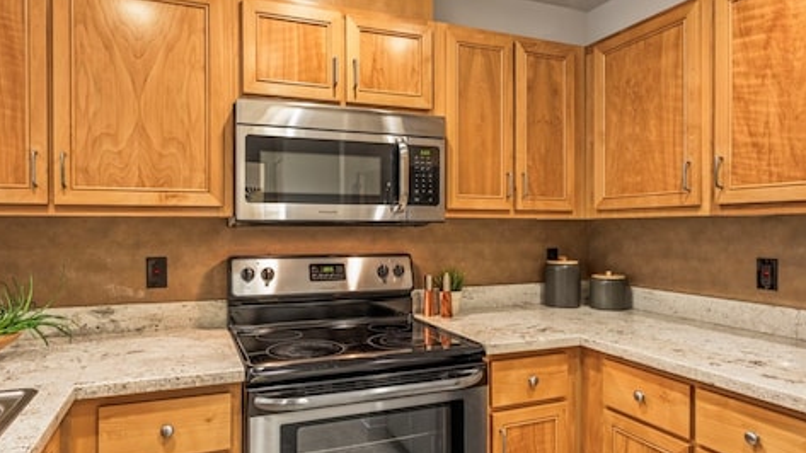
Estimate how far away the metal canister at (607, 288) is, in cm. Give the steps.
Edge pixels: (588, 291), (631, 291)
Physical size ~ 20.4 cm
Size in pixels = 631 - 588 = 43 px
Focal length ~ 540 px
Depth = focal length * physical size / size in pixels = 540 * 20.4 / 43 = 256.2 cm
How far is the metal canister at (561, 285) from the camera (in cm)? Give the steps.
Edge pixels: (561, 256), (561, 308)
Physical size ~ 25.2 cm
Size in pixels = 308 - 256 = 52 px
Depth = focal length * physical size / size in pixels = 540 * 25.2 / 52 = 261.7 cm
